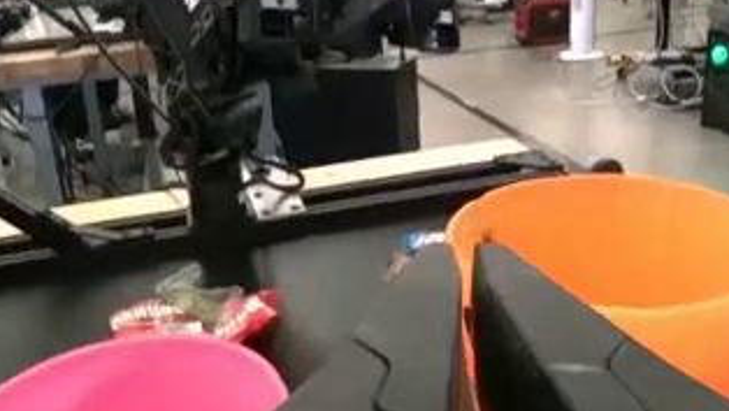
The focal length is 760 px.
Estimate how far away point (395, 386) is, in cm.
6.5
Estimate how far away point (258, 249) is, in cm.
73.0
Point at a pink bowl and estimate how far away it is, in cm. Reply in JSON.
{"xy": [179, 381], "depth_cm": 37.1}
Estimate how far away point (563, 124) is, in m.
3.81
